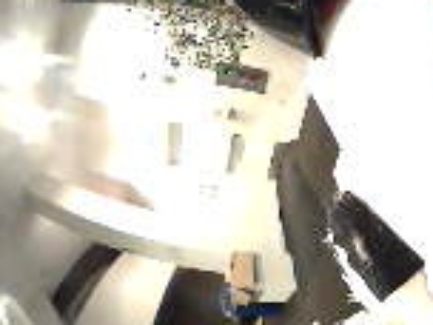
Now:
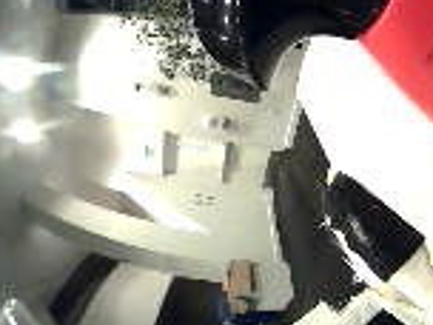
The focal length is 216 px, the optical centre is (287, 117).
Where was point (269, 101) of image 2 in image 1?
[274, 93]
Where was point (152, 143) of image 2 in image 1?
[156, 134]
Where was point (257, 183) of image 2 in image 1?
[262, 174]
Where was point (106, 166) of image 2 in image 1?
[110, 156]
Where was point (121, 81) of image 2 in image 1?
[124, 70]
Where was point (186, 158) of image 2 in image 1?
[191, 148]
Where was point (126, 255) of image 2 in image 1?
[129, 244]
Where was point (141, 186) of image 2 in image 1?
[144, 176]
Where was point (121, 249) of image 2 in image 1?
[123, 239]
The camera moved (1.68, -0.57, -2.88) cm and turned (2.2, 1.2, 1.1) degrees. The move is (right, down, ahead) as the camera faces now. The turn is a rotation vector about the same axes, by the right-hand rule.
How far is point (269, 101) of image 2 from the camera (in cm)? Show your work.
In image 1: (274, 93)
Lens distortion: small
Corrected for the turn = (274, 93) rotated by (-2.2, -1.2, -1.1) degrees = (269, 102)
Shift in y = 102 - 101 = 1 px, too small to triangulate
Depth by eye ≈ 326.8 cm
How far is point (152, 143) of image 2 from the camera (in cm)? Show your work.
In image 1: (156, 134)
Lens distortion: too large to triangulate
Depth by eye ≈ 316.3 cm
